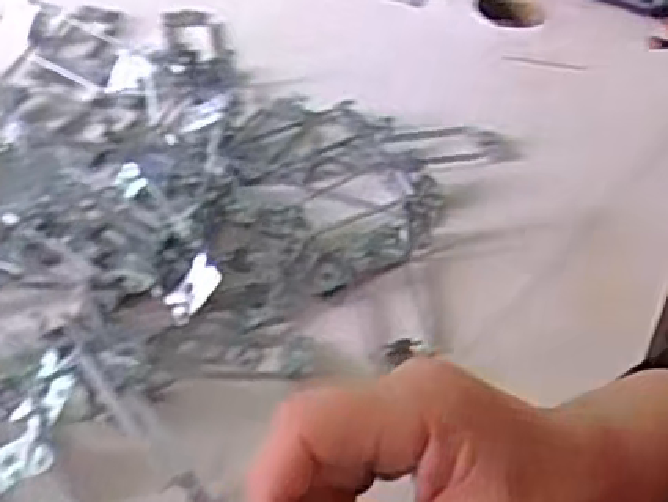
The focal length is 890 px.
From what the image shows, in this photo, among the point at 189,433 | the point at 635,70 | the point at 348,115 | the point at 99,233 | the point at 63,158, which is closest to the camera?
the point at 189,433

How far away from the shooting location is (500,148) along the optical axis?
23.52 inches

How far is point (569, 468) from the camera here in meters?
0.303

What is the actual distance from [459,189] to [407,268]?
0.079m

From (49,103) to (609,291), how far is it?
14.79 inches

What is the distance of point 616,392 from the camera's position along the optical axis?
1.148ft

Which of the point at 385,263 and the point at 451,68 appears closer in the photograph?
the point at 385,263

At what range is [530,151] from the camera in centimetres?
60.6

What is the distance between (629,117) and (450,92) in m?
0.131

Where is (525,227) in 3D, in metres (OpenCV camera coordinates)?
(0.118, -0.014, 0.548)

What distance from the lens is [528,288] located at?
51.0cm

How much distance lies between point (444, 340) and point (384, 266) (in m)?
0.057

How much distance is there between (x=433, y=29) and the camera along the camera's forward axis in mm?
711

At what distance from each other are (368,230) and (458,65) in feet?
0.767

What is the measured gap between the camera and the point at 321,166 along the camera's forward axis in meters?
0.575

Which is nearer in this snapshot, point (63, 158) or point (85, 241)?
point (85, 241)

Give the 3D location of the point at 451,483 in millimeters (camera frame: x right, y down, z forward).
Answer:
(39, 76, 293)

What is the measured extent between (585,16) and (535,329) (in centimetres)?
33.5

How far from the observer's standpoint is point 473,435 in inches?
11.57

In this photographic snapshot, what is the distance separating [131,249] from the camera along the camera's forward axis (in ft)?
1.623

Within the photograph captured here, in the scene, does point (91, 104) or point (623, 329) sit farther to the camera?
point (91, 104)

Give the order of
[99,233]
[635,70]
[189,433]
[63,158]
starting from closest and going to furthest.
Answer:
[189,433] < [99,233] < [63,158] < [635,70]

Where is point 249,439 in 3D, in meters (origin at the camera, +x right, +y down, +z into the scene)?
(-0.040, 0.089, 0.421)
